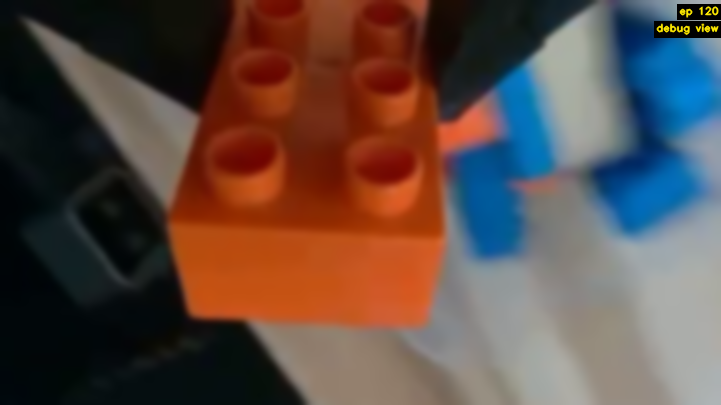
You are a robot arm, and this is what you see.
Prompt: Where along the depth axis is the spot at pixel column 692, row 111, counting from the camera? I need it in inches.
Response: Roughly 7.7 inches from the viewpoint.

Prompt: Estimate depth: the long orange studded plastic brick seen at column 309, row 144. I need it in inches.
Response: 3.1 inches.

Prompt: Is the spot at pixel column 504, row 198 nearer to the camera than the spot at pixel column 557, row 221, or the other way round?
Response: That's the spot at pixel column 504, row 198.

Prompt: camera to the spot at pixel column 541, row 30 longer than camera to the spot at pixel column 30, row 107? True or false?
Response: false

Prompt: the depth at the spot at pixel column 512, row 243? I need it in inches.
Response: Maybe 10.1 inches.

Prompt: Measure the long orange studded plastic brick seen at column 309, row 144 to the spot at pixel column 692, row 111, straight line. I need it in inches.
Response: They're about 6.5 inches apart.

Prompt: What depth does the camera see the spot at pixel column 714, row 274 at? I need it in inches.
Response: Approximately 11.7 inches.

